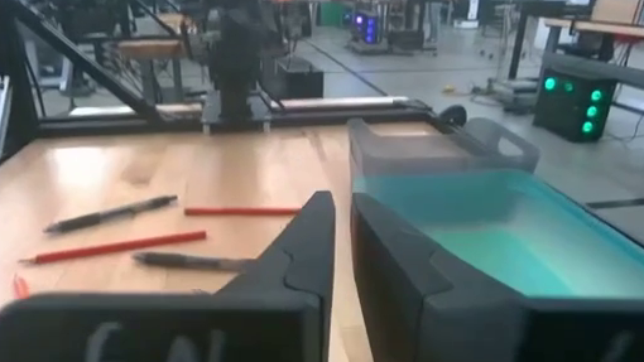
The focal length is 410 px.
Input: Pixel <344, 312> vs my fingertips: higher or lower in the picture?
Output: Lower.
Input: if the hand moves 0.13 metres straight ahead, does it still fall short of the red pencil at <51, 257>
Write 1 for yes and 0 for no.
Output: 1
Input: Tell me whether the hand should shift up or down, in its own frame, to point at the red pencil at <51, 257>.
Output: Down.
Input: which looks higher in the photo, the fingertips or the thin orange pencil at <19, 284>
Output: The fingertips.
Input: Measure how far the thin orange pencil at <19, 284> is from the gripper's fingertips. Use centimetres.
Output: 37.2 centimetres.
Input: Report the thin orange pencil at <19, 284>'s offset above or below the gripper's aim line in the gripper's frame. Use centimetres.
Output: Down: 18.1 centimetres.
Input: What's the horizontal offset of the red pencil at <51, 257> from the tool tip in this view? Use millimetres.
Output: Left: 251 millimetres.
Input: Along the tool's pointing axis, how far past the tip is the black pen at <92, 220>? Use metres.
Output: 0.300 metres.
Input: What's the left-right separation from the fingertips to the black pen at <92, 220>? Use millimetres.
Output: Left: 242 millimetres.
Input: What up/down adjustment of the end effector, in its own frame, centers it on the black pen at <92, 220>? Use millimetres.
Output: Down: 176 millimetres.
